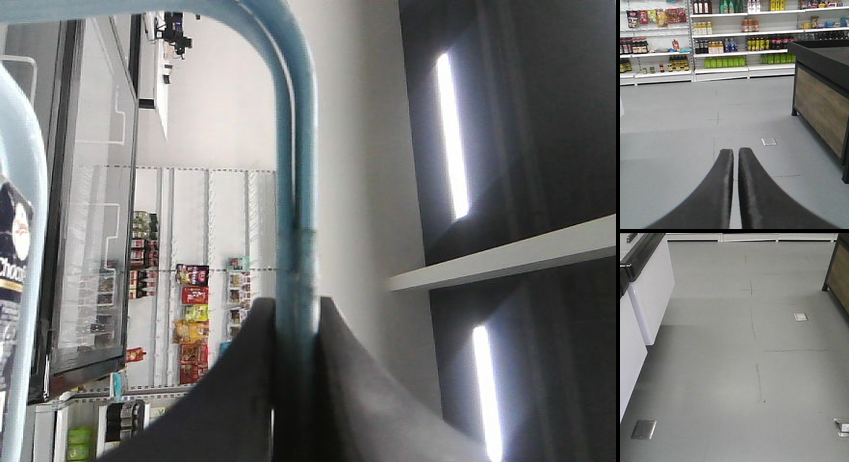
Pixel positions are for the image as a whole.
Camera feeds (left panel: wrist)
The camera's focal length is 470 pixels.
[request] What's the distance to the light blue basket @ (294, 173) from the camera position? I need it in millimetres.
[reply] ~104 mm
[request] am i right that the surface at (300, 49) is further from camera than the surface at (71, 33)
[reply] no
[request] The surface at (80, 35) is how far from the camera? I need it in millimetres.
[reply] ~962 mm
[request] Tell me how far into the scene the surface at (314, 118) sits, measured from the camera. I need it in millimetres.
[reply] ~105 mm
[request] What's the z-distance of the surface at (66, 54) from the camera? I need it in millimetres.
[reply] ~876 mm
